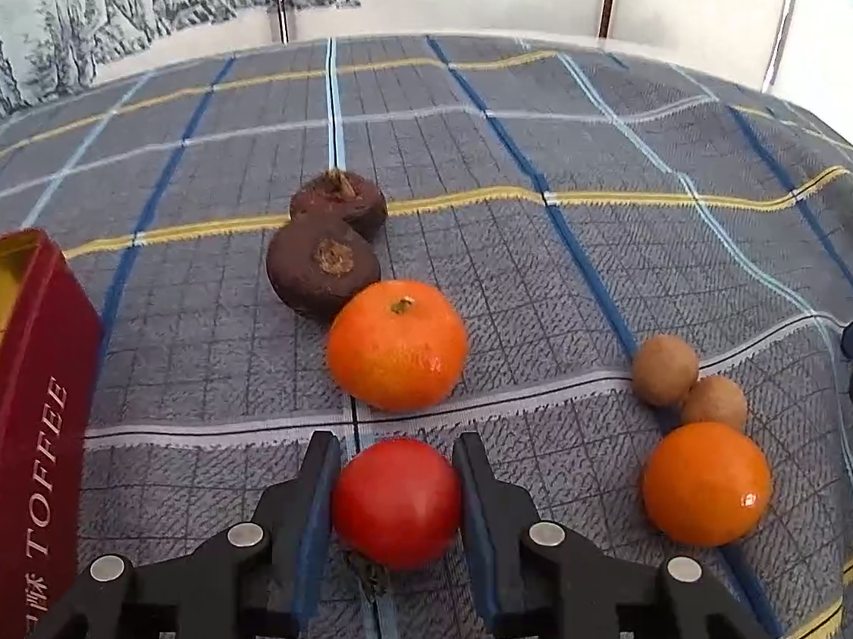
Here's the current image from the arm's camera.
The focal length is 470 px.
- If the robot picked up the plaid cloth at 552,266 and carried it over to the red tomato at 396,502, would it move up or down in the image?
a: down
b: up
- a
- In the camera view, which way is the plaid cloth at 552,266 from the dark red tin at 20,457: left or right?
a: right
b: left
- a
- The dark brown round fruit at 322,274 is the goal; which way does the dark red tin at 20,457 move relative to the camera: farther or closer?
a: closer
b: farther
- b
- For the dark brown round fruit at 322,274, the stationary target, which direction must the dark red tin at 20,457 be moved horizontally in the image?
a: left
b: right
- b
